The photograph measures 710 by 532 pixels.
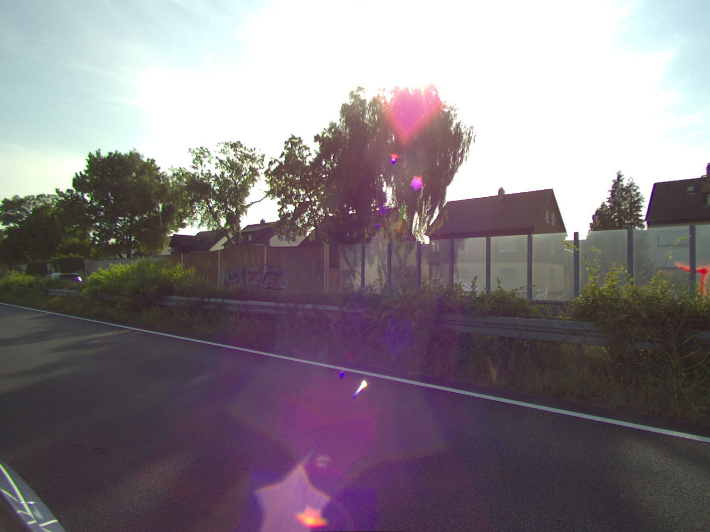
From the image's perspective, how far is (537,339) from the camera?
6.42 meters

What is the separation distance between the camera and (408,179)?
28192mm

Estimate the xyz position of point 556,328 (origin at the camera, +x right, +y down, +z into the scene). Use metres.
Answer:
(2.89, 0.86, 6.28)

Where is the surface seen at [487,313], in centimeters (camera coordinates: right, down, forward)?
(211, 73, 697)

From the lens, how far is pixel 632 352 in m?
6.71

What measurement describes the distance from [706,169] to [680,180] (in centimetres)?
190

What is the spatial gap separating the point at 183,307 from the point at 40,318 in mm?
6216

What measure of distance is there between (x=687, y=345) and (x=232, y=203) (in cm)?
3948

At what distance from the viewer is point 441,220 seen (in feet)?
101

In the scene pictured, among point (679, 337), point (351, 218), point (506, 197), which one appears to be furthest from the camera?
point (506, 197)

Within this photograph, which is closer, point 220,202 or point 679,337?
point 679,337

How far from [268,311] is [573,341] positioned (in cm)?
676

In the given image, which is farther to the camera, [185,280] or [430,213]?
[430,213]

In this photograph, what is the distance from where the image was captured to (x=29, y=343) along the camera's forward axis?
386 inches

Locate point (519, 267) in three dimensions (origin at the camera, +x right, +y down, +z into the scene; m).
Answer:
(15.28, 0.14, 40.73)

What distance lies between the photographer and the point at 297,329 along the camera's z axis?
963cm

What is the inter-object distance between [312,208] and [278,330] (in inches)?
938

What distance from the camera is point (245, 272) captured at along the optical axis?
3261cm

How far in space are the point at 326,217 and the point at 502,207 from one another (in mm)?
21724

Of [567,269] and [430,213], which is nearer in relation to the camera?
[430,213]

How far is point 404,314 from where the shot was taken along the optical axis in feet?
25.9

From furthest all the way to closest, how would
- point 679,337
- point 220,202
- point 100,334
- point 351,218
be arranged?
1. point 220,202
2. point 351,218
3. point 100,334
4. point 679,337

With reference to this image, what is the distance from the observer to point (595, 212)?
32556mm
